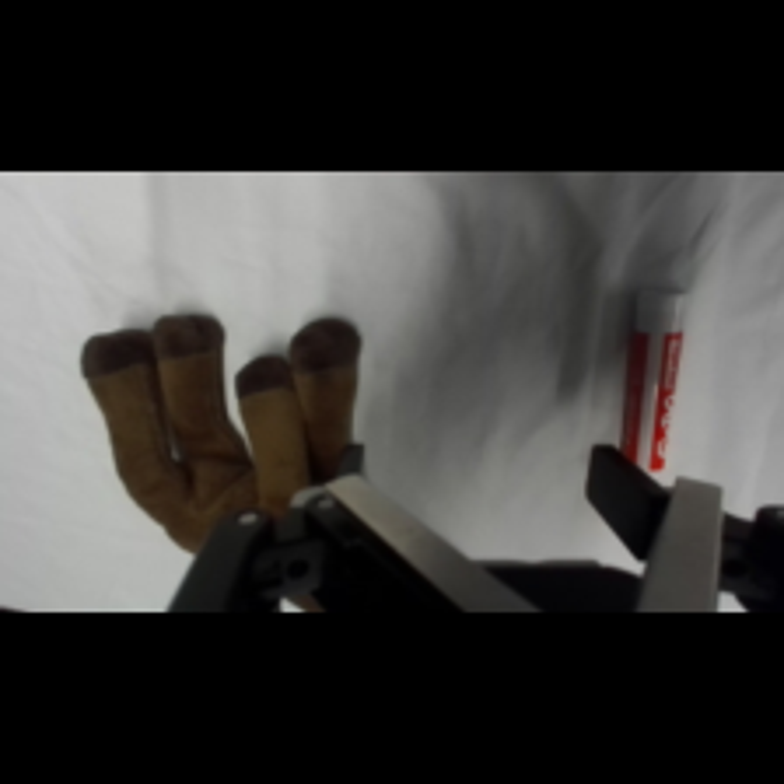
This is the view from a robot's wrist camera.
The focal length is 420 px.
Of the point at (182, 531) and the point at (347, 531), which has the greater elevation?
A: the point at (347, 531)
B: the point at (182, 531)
A

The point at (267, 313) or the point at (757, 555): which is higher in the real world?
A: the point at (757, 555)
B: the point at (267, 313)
A

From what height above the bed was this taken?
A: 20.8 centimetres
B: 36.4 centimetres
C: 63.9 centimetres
A

